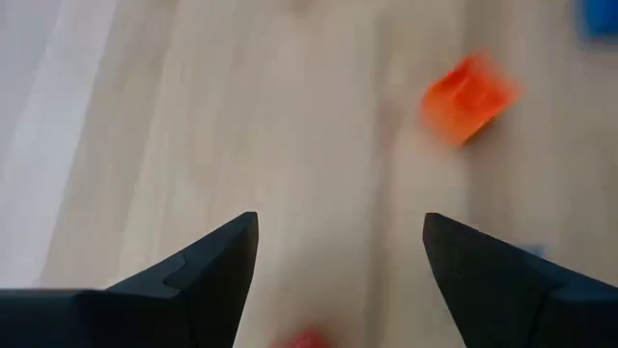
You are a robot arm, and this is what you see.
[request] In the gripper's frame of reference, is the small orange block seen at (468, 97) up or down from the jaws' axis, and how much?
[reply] Move the gripper 4.0 centimeters up.
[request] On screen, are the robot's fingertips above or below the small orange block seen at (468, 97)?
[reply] In the picture, the robot's fingertips are below the small orange block seen at (468, 97).
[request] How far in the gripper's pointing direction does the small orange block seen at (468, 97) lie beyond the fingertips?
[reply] 6.3 centimeters or so.
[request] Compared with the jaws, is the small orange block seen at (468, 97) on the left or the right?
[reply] That's right.
